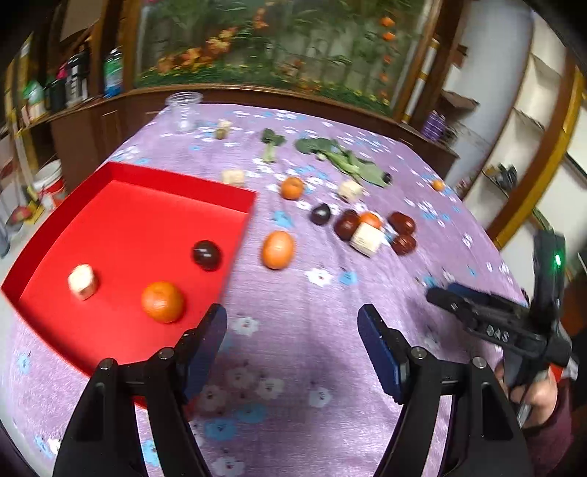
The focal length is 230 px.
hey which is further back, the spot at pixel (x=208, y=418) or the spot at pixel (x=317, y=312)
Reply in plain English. That's the spot at pixel (x=317, y=312).
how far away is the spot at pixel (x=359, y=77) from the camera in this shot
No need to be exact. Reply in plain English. Roughly 1119mm from the viewpoint.
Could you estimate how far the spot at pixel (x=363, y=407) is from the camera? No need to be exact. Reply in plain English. 144mm from the camera.
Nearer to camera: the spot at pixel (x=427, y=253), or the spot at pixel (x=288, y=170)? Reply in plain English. Going with the spot at pixel (x=427, y=253).
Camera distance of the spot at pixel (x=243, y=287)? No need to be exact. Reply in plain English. The depth is 204mm.
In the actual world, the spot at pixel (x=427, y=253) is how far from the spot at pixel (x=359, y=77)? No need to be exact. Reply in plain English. Close to 1404mm.
